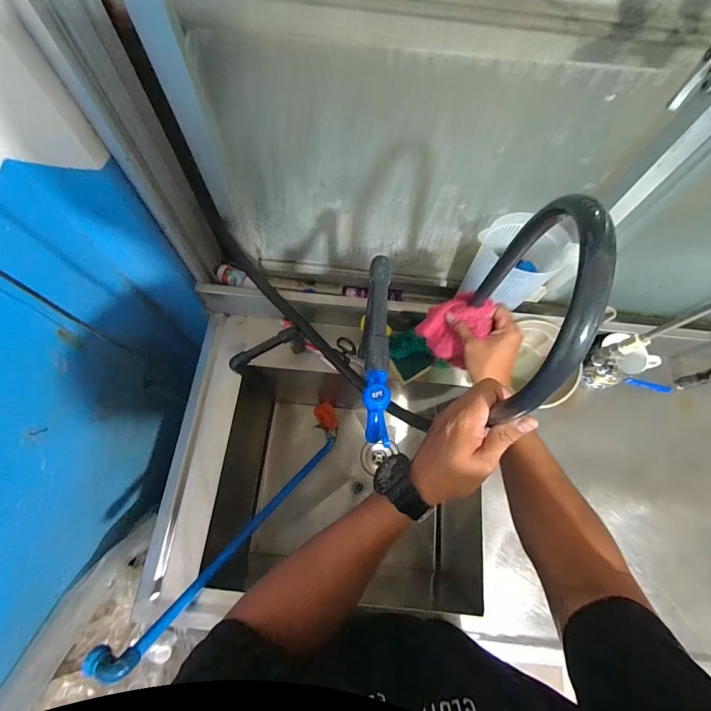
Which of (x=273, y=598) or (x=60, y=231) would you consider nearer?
(x=273, y=598)

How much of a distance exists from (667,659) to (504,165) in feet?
1.990

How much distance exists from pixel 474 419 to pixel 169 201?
2.021 feet

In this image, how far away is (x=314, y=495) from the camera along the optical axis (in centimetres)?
112.5

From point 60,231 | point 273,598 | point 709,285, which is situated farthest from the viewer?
point 709,285

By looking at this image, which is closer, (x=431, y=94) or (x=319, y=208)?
(x=431, y=94)

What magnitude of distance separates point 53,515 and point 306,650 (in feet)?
1.924

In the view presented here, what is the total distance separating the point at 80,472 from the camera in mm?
692

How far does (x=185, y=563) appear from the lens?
2.093 feet

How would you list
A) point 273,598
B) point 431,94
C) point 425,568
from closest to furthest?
point 273,598, point 431,94, point 425,568

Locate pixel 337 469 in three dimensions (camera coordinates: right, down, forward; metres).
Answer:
(-0.060, 0.372, 1.147)

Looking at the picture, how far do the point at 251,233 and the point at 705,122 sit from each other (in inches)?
28.23

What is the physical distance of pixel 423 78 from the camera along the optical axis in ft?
1.450

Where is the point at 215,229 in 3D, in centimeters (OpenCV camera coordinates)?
(-30.8, -27.7, 77.1)

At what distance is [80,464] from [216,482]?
0.273 m

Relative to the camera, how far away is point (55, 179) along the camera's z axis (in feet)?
1.812

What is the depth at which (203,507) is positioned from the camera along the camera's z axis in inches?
26.38

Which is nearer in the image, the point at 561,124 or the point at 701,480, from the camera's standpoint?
the point at 561,124

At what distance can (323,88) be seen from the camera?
468 millimetres

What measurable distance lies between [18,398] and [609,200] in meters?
0.970

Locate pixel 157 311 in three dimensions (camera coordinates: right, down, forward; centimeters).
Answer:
(-48.4, -10.7, 85.5)

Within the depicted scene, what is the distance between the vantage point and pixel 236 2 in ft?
1.732

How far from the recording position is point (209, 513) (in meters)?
0.667
